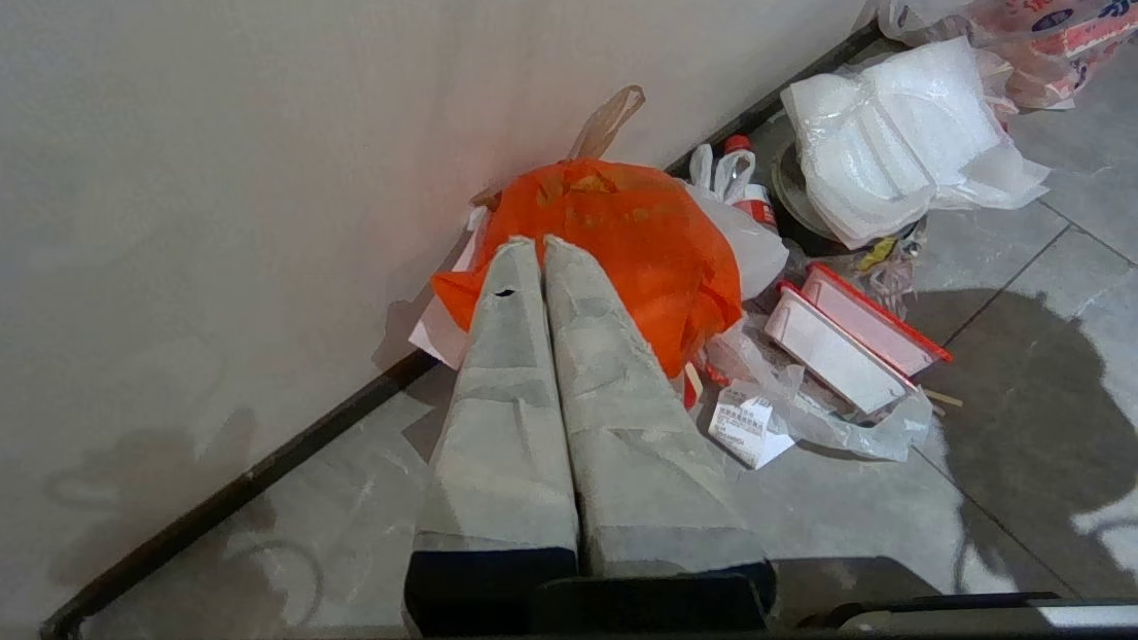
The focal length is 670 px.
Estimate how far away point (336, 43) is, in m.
0.371
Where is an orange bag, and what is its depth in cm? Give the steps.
Location: (618, 209)
Opposite edges: (523, 175), (683, 363)
Size in the image = sqrt((683 - 523)^2 + (363 - 175)^2) = 247 px
True size: about 20.0 cm
Distance = focal length * true size / size in the image = 670 * 20.0 / 247 = 54.3 cm
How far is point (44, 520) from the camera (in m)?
0.526
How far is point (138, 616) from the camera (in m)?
0.679
